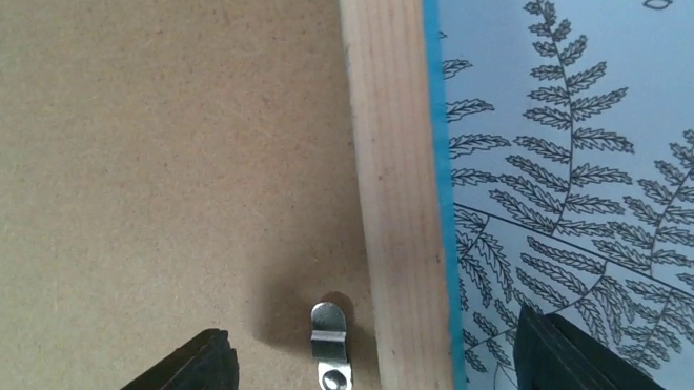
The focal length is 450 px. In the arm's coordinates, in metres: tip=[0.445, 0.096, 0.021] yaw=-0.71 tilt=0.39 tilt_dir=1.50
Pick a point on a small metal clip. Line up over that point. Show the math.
Small metal clip: pixel (327, 315)
Where the gripper would land: (373, 353)
Offset right in the picture ≈ -0.015 m
Offset up in the picture ≈ 0.002 m
Picture right, in the arm's axes = (cos(yaw), sin(yaw)) = (cos(-0.71), sin(-0.71)) = (0.758, -0.652)
Picture up, in the arm's axes = (-sin(yaw), cos(yaw)) = (0.652, 0.758)
Move = offset right · picture right + offset up · picture up = -0.015 · (0.758, -0.652) + 0.002 · (0.652, 0.758) = (-0.010, 0.011) m
Target = tip + move = (0.445, 0.096) + (-0.010, 0.011) = (0.435, 0.107) m
Distance to move = √((-0.010)² + 0.011²) = 0.015 m
Already lined up (within 0.02 m)? 0.015 < 0.02, so yes
